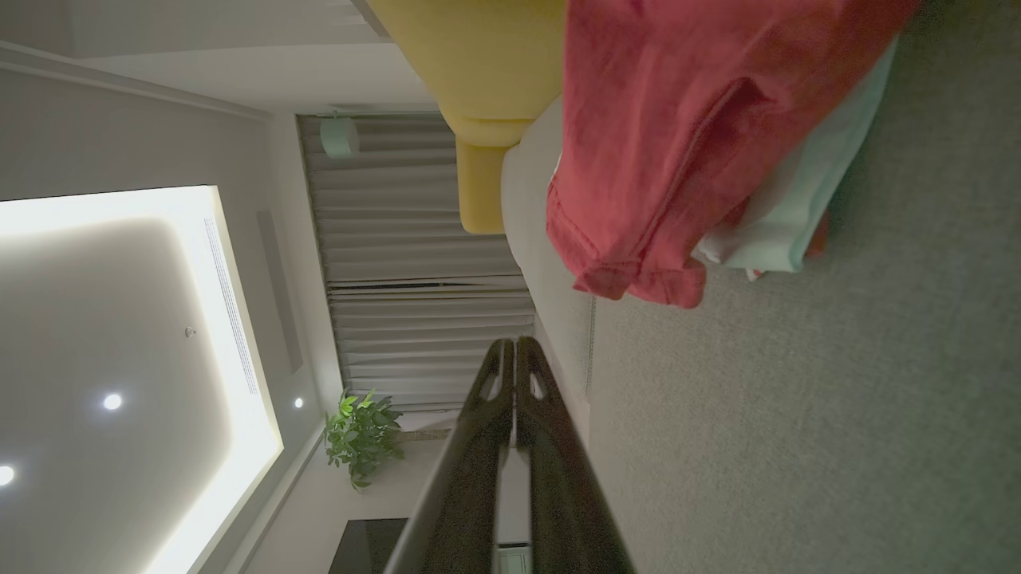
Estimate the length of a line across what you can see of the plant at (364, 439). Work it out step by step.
True size ≈ 54.3 cm
Opposite edges: (329, 443), (395, 437)
Apparent size = √((395 − 329)² + (443 − 437)²) = 66 px
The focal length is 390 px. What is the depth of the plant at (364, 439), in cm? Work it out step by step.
Depth = focal length × true size ÷ apparent size = 390 × 54.3 ÷ 66 = 320.9 cm
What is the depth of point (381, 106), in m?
2.953
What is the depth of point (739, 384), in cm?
17.1
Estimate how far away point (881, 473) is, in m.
0.112
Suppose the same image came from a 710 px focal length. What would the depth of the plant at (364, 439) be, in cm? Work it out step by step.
Depth = focal length × true size ÷ apparent size = 710 × 54.3 ÷ 66 = 584.1 cm
